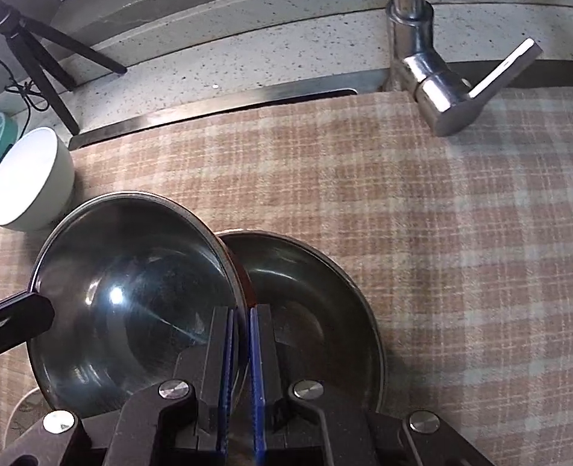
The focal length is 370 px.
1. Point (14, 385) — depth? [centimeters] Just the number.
29.3
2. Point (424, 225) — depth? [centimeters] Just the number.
24.8
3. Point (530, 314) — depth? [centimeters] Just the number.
21.0
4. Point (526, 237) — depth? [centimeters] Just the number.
22.5
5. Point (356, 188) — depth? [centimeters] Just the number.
26.8
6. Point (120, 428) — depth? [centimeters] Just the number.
6.2
